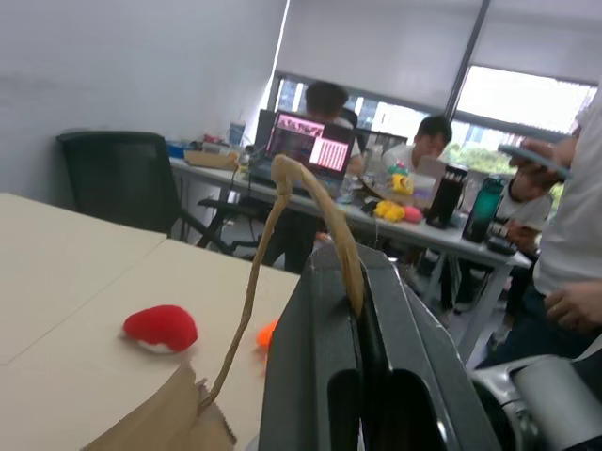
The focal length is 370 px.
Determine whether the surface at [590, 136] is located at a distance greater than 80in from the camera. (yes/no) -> No
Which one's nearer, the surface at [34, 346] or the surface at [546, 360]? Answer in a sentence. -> In this photo, of the surface at [34, 346] and the surface at [546, 360], the one closer to the camera is the surface at [546, 360].
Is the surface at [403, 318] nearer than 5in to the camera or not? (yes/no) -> Yes
